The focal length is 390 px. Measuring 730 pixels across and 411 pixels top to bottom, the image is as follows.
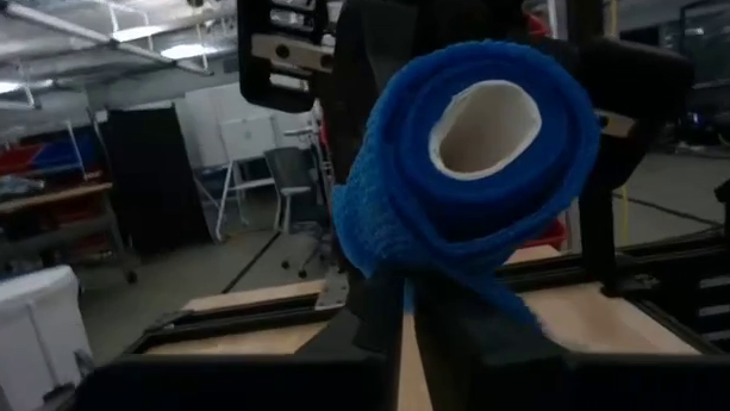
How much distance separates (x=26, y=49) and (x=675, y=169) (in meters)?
7.182

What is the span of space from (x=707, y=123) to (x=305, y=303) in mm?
5758

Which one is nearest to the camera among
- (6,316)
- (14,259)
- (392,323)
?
(392,323)

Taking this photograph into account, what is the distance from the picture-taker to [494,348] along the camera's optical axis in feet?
0.192

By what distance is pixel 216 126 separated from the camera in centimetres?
462.4

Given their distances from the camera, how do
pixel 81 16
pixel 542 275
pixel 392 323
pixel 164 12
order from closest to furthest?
pixel 392 323 → pixel 542 275 → pixel 81 16 → pixel 164 12

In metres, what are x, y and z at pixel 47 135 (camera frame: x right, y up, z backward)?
(-3.465, 0.765, -4.241)

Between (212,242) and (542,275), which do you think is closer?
(542,275)

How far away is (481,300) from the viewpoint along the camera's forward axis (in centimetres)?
7.6

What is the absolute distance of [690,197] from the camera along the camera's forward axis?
10.664ft

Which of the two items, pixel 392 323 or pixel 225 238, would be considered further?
pixel 225 238

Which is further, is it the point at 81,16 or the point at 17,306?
the point at 81,16

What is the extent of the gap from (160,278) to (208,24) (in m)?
3.045

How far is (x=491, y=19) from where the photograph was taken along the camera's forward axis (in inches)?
6.46

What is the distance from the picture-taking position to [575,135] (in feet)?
0.237

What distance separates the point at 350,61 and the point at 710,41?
5.986 m

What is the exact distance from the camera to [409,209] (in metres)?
0.076

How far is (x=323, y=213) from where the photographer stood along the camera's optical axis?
312.9 cm

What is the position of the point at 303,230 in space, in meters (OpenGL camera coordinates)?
(-0.499, -0.204, -3.135)

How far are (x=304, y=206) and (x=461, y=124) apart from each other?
308.9 centimetres

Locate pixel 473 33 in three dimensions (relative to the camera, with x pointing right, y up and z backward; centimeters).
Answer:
(4.6, 7.2, -16.2)

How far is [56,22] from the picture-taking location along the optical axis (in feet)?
10.497
